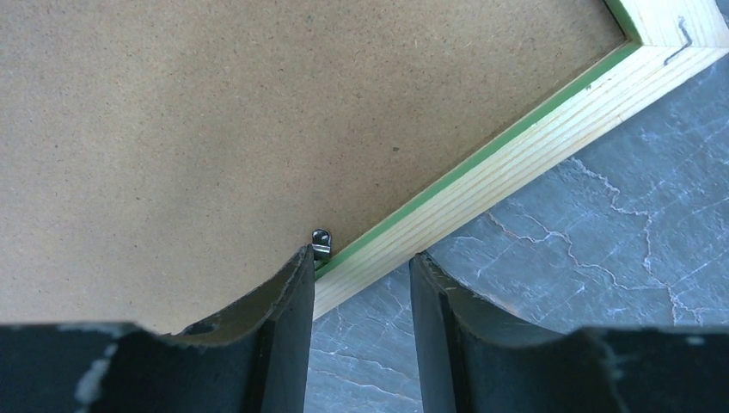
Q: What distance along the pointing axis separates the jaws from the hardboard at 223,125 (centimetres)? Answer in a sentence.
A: The fingertips would draw even with the hardboard at 223,125 after a forward move of 2.6 centimetres.
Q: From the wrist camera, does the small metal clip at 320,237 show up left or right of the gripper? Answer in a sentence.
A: The side of the gripper that the small metal clip at 320,237 is on is the left.
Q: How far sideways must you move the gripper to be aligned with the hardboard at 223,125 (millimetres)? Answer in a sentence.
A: The sideways correction needed to align the end effector with the hardboard at 223,125 is 50 millimetres left.
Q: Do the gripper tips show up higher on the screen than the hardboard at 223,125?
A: No.
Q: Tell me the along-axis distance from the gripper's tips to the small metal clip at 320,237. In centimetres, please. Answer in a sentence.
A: The forward offset of the small metal clip at 320,237 from the gripper's fingertips along the gripper's axis is 0.6 centimetres.
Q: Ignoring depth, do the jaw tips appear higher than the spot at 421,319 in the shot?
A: Yes.
